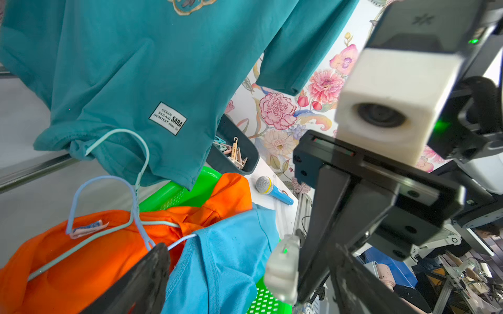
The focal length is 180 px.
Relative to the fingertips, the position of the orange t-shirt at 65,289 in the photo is lower.
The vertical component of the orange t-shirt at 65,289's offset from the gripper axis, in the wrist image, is 0.060 m down.
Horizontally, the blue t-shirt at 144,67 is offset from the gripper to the left.
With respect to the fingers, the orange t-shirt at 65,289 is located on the left.
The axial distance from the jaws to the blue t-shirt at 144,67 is 0.225 m.
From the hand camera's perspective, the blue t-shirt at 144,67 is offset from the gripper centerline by 0.077 m up.
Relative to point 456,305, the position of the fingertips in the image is higher.
